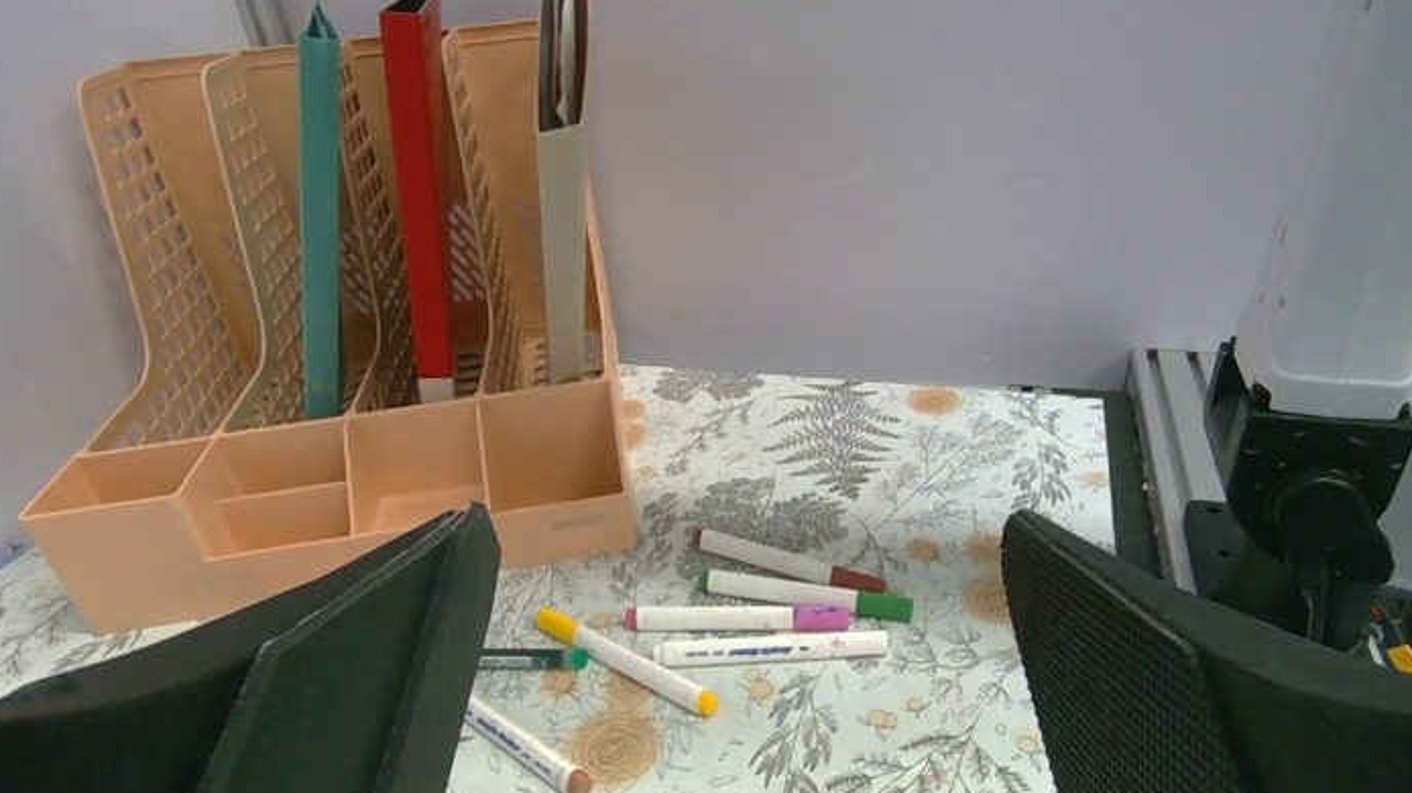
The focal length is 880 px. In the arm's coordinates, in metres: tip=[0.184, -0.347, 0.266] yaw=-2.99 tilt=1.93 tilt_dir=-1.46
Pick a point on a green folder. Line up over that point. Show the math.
Green folder: pixel (316, 45)
Spot straight below the gripper: below the picture
Error right in the picture ≈ -0.224 m
Error up in the picture ≈ 0.370 m
Picture right, in the arm's axes = (cos(yaw), sin(yaw)) = (cos(-2.99), sin(-2.99)) = (-0.989, -0.151)
Picture up, in the arm's axes = (-sin(yaw), cos(yaw)) = (0.151, -0.989)
Move = error right × picture right + error up × picture up = -0.224 × (-0.989, -0.151) + 0.370 × (0.151, -0.989) = (0.277, -0.332) m
Goal = tip + move = (0.184, -0.347) + (0.277, -0.332) = (0.461, -0.679) m
Length of the move = √(0.277² + (-0.332)²) = 0.432 m
Lined up before the move (within 0.02 m)? 0.432 ≥ 0.02, so no
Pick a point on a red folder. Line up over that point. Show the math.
Red folder: pixel (412, 15)
Spot straight below the gripper: below the picture
Error right in the picture ≈ -0.171 m
Error up in the picture ≈ 0.373 m
Picture right, in the arm's axes = (cos(yaw), sin(yaw)) = (cos(-2.99), sin(-2.99)) = (-0.989, -0.151)
Picture up, in the arm's axes = (-sin(yaw), cos(yaw)) = (0.151, -0.989)
Move = error right × picture right + error up × picture up = -0.171 × (-0.989, -0.151) + 0.373 × (0.151, -0.989) = (0.225, -0.343) m
Goal = tip + move = (0.184, -0.347) + (0.225, -0.343) = (0.409, -0.690) m
Length of the move = √(0.225² + (-0.343)²) = 0.410 m
Lined up before the move (within 0.02 m)? 0.410 ≥ 0.02, so no
